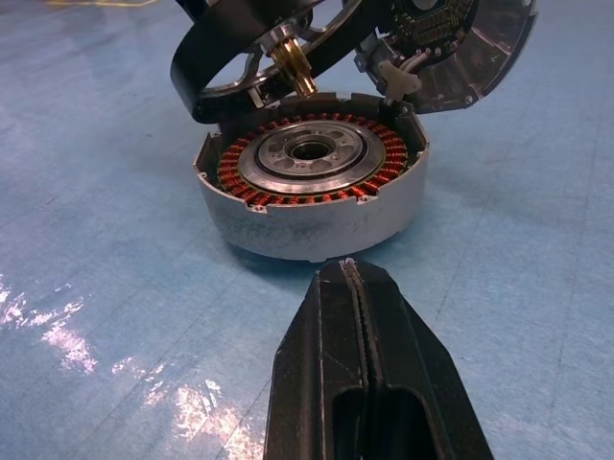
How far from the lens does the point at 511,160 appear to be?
190 millimetres

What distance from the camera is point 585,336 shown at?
0.118 metres

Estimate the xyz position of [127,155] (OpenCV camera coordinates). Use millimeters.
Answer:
(-113, -49, 243)

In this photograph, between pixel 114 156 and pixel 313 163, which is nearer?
pixel 313 163

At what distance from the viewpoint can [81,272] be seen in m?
0.167

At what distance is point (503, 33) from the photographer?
122 mm

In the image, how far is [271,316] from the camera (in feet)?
0.451

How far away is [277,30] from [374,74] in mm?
66

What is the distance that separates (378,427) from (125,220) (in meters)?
0.170

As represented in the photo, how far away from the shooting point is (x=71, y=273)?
0.549 ft

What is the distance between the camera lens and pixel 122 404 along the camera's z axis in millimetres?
120

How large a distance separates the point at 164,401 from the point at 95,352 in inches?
1.44

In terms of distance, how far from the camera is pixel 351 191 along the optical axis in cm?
14.2

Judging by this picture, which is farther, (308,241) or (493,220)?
(493,220)

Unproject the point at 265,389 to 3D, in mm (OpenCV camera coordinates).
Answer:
(-11, 49, 118)

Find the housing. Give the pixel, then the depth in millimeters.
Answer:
[313,206], 125 millimeters

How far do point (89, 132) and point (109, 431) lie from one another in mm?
233

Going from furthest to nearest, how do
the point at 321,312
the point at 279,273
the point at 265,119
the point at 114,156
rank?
1. the point at 114,156
2. the point at 265,119
3. the point at 279,273
4. the point at 321,312
